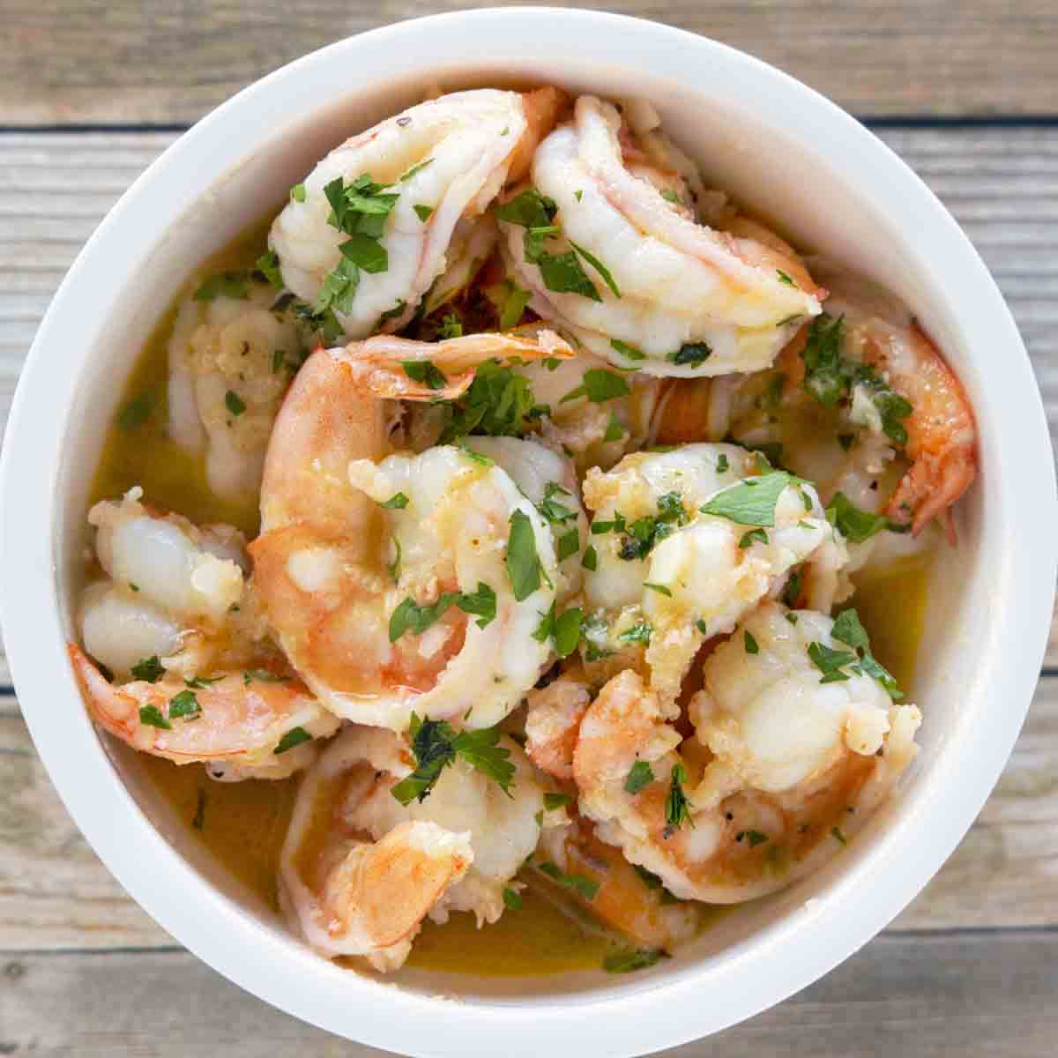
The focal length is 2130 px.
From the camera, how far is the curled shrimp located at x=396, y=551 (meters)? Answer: 0.266 meters
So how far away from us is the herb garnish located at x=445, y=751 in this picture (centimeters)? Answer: 26.7 centimeters
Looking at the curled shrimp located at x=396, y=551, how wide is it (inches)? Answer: 1.6 inches
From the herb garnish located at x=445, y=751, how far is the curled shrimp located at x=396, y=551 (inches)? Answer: 1.0 inches
